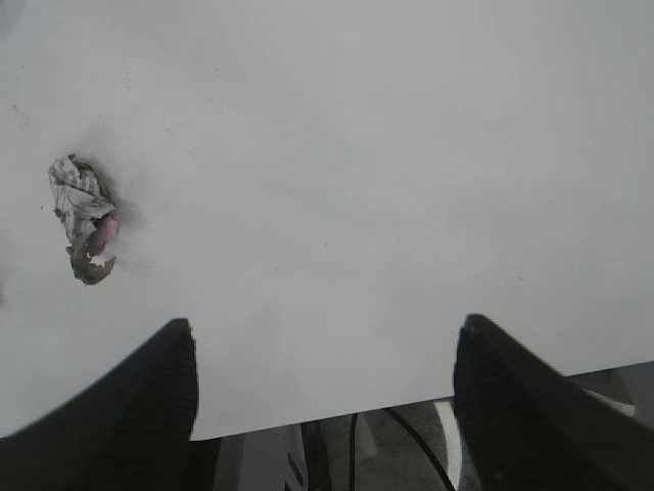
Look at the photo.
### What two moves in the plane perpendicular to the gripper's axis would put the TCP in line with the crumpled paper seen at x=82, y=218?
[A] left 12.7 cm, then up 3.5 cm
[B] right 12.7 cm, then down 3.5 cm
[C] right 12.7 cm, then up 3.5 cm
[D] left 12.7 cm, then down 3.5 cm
D

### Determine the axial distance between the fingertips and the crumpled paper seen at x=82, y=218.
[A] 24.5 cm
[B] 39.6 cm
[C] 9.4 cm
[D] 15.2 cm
D

